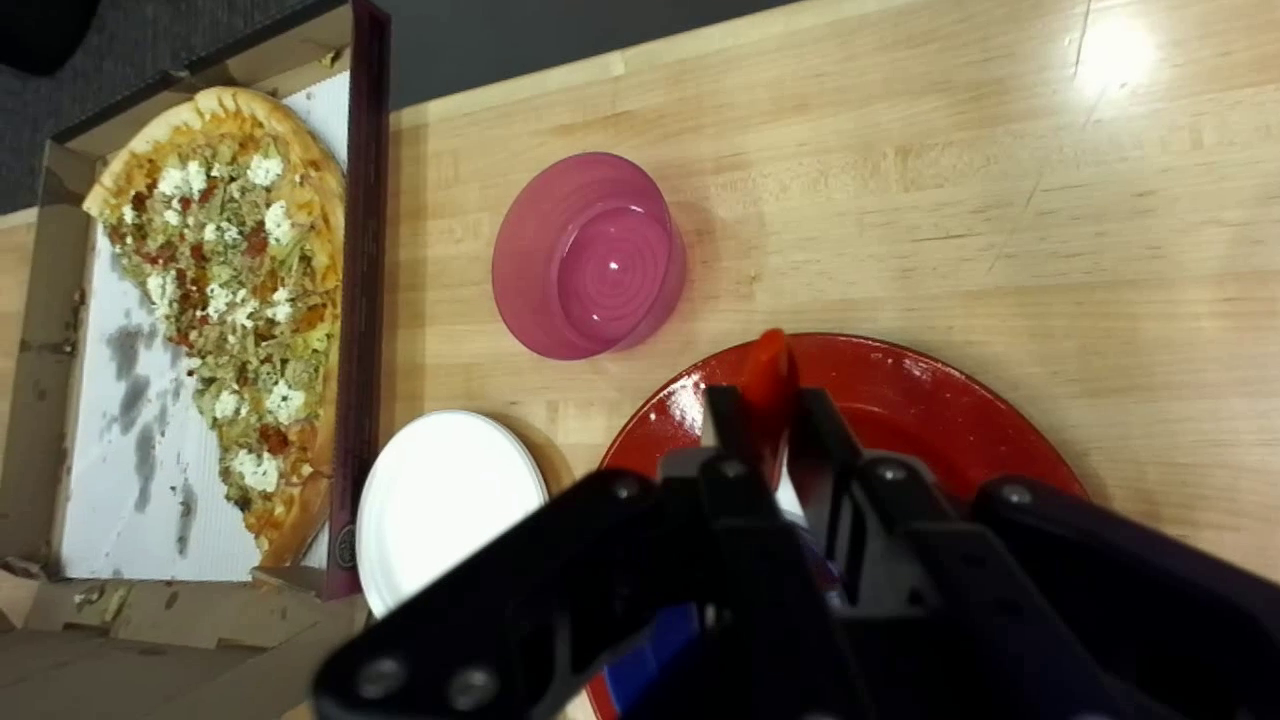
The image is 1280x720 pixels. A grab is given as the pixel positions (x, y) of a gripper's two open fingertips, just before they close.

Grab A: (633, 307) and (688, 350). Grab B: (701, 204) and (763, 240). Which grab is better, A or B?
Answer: A

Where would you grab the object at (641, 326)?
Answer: [[649, 360], [700, 231]]

